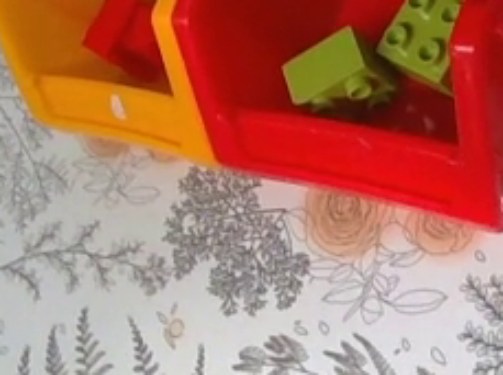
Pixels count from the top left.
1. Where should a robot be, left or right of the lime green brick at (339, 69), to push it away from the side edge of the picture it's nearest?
Right
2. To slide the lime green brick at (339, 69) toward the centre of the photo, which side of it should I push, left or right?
Right
